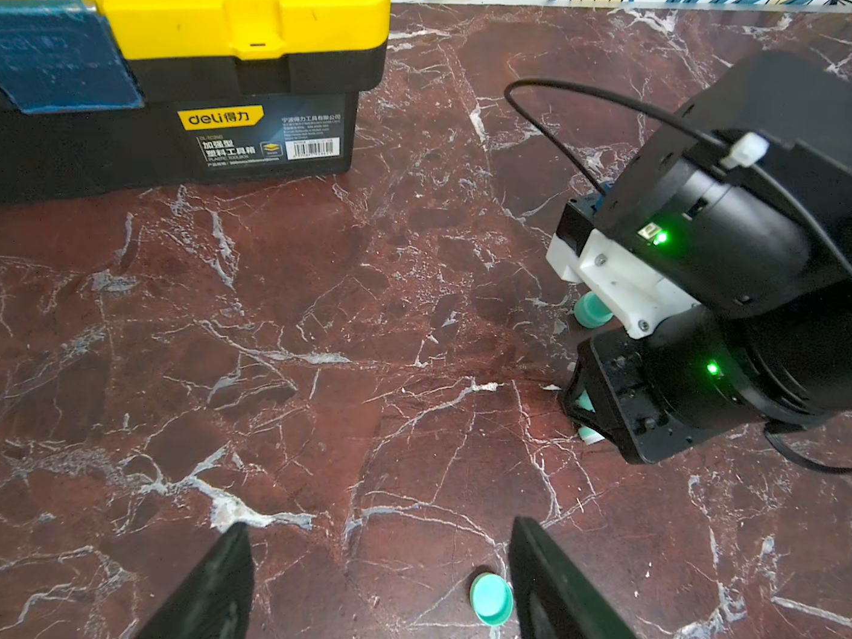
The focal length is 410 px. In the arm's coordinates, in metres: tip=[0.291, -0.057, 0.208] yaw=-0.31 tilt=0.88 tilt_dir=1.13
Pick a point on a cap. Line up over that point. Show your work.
Cap: at (492, 600)
Spot straight below the gripper: (338, 505)
Gap right in the picture ≈ 0.101 m
Gap up in the picture ≈ -0.054 m
Picture right, in the arm's axes = (cos(yaw), sin(yaw)) = (cos(-0.31), sin(-0.31)) = (0.952, -0.305)
Picture up, in the arm's axes = (-sin(yaw), cos(yaw)) = (0.305, 0.952)
Move = gap right × picture right + gap up × picture up = 0.101 × (0.952, -0.305) + (-0.054) × (0.305, 0.952) = (0.080, -0.082) m
Goal = tip + move = (0.291, -0.057) + (0.080, -0.082) = (0.371, -0.139) m
Distance to move = √(0.080² + (-0.082)²) = 0.115 m
Lined up already (within 0.02 m)? 0.115 ≥ 0.02, so no
